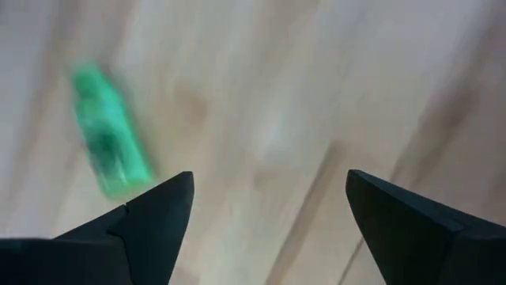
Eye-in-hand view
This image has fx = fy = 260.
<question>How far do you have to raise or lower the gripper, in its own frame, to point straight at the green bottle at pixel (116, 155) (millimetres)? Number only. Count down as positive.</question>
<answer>24</answer>
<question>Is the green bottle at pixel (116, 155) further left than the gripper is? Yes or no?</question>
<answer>yes</answer>
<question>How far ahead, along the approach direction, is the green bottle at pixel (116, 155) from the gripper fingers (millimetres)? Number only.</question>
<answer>87</answer>
